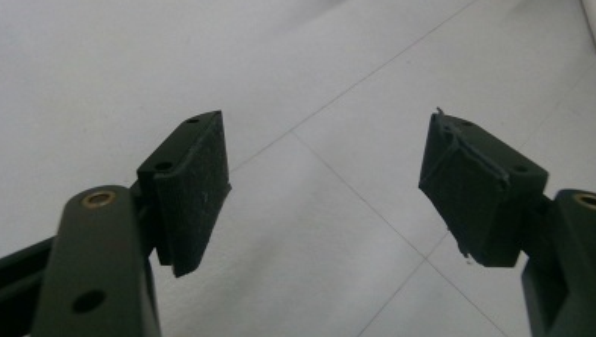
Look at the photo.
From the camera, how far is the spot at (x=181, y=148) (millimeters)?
approximately 85 millimeters
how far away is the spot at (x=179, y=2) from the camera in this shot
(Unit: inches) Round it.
approximately 9 inches
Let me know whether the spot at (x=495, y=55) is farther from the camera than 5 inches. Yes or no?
yes
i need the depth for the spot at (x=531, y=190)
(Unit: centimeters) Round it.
approximately 7 centimeters
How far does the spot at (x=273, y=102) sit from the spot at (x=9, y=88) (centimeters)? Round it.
approximately 14 centimeters
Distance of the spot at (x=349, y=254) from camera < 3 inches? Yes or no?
no
